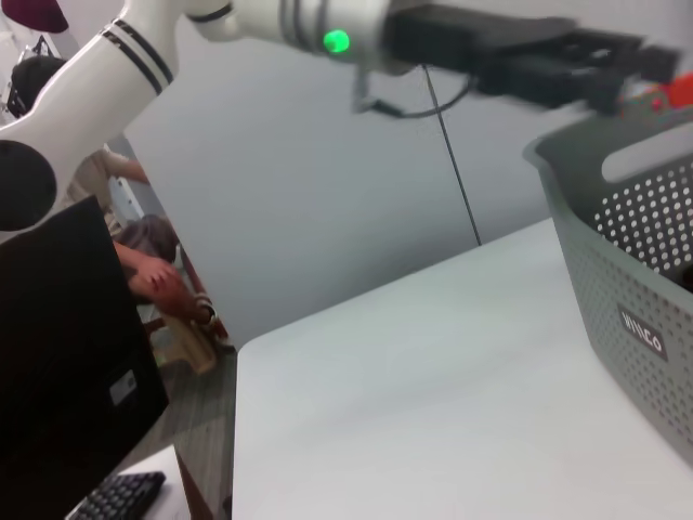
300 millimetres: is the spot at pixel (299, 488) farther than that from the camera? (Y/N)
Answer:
Y
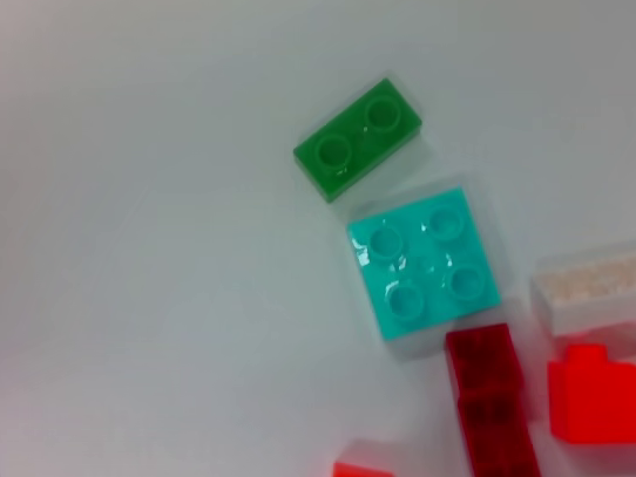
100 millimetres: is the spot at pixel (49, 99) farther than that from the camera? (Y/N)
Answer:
Y
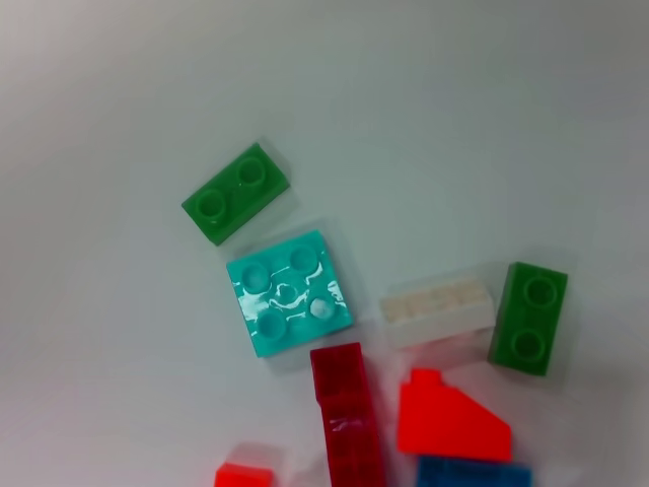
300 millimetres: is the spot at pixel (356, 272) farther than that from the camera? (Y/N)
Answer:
N
